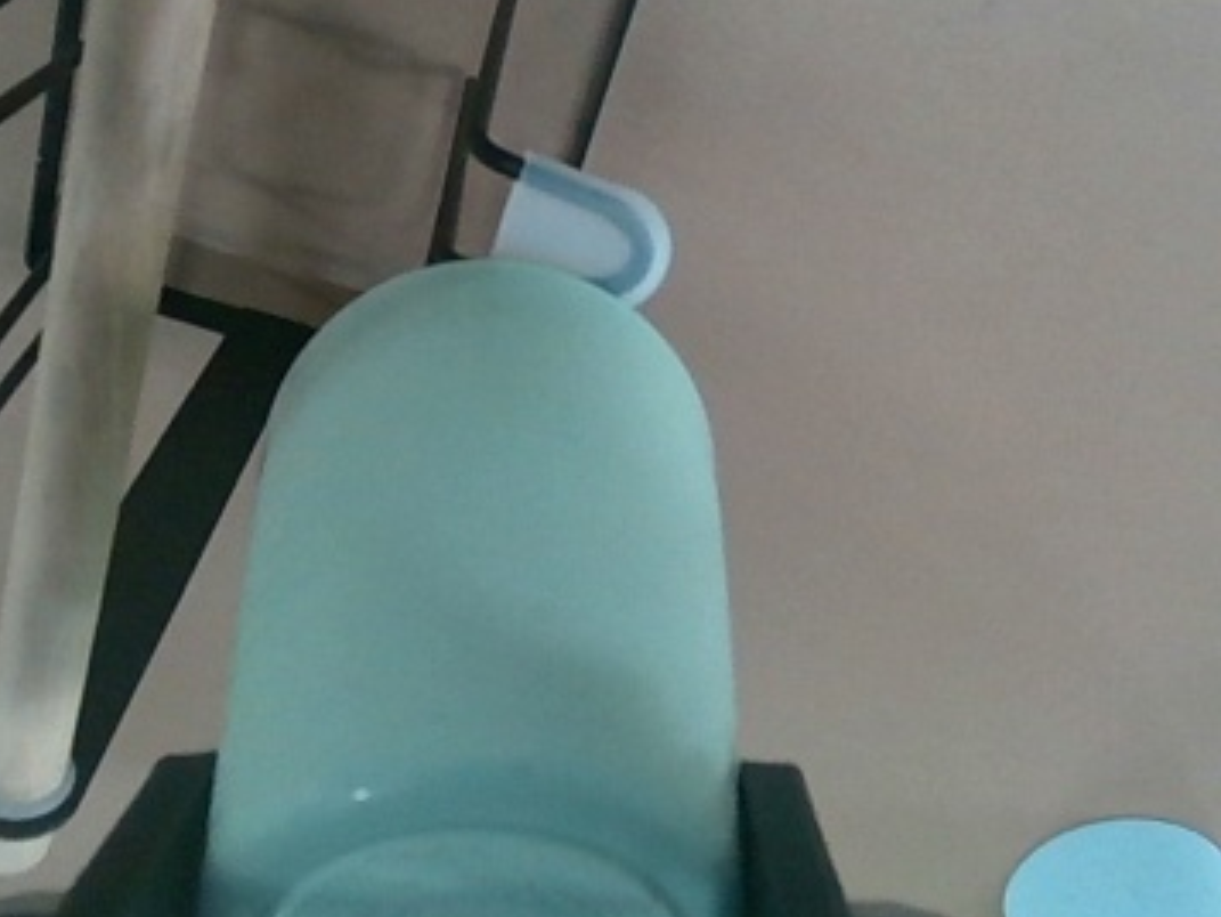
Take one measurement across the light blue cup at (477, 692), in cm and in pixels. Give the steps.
Actual size ≈ 5.4 cm
Opposite edges: (230, 692), (730, 692)
Size in pixels = 730 - 230 = 500 px
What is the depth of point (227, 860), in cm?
12.7
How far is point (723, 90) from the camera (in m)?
0.325
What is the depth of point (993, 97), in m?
0.322
